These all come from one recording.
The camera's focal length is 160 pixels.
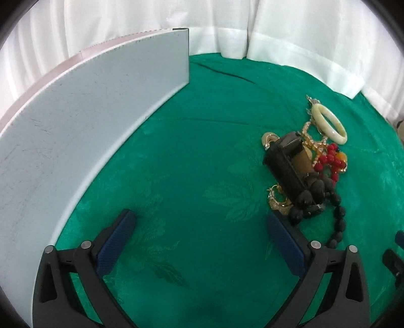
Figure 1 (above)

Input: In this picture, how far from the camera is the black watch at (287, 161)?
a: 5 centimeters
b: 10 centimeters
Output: b
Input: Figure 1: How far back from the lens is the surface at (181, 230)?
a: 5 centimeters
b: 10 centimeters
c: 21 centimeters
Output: b
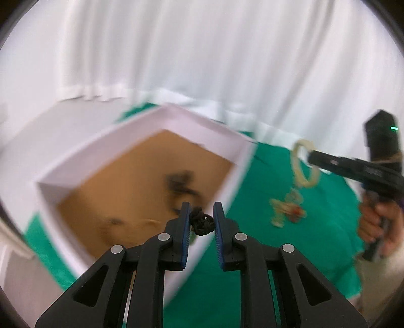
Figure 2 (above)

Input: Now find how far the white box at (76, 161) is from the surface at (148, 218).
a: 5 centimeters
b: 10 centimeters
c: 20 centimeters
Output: c
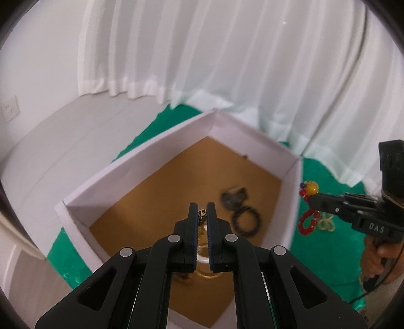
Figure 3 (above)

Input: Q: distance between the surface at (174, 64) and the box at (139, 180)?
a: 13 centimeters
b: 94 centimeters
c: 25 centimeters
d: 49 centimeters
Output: d
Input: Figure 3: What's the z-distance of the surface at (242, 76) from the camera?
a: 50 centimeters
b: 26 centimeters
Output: a
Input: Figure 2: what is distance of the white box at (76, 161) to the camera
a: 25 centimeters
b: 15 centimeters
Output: a
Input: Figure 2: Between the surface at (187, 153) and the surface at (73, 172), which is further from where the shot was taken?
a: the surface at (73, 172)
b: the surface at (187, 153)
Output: b
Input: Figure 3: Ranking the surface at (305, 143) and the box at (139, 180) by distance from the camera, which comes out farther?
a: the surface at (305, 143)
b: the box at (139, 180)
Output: a
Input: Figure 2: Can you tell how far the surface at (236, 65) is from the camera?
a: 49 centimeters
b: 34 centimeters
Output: a
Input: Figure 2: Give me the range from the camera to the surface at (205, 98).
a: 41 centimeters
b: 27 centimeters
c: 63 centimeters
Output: c
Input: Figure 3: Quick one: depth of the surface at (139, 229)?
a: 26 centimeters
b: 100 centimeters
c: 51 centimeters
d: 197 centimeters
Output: a
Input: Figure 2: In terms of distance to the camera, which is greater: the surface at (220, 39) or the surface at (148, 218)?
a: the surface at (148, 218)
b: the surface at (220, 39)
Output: b
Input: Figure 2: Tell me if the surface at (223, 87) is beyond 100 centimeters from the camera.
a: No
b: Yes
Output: a
